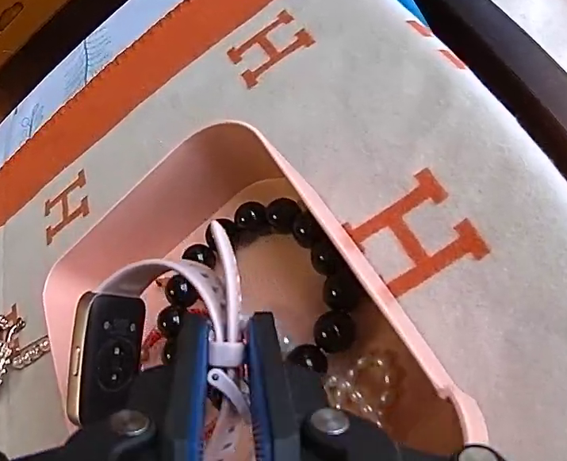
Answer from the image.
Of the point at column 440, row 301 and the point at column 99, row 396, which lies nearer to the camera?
The point at column 99, row 396
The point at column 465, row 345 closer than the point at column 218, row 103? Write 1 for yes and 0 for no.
1
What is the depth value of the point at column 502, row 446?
About 13.5 centimetres
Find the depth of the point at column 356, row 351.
About 17.0 centimetres
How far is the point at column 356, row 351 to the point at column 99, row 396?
About 8.9 centimetres
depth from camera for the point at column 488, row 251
About 16.3 centimetres
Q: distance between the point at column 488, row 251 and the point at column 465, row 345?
About 3.4 centimetres
